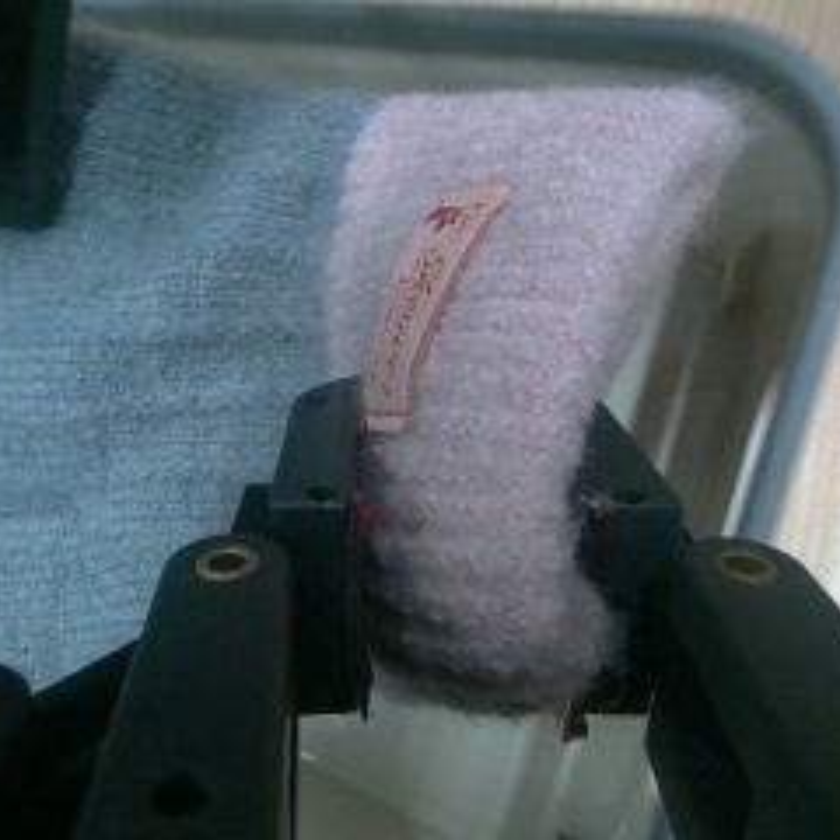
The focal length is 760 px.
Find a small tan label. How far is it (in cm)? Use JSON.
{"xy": [428, 306], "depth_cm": 9.4}
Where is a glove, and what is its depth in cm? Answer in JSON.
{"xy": [29, 369], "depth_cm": 12.5}
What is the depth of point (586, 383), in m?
0.09
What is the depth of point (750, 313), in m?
0.20
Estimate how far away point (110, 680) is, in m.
0.07
